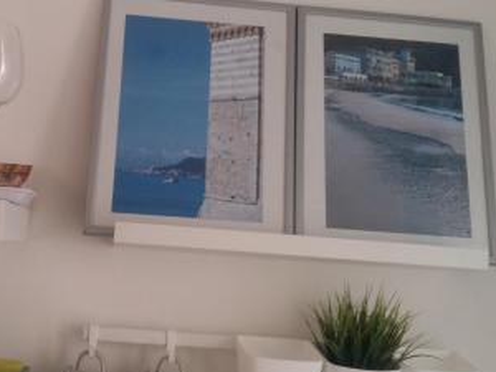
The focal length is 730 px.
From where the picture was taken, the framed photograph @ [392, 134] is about 116.5 cm away.
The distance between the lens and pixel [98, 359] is 110.8 cm.
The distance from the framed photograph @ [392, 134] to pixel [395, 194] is 9.9 cm.
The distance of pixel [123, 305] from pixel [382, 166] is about 46.7 cm.
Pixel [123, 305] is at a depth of 114.2 cm.
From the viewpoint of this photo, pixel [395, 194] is 114.5 cm away.
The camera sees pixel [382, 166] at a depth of 115.3 cm.
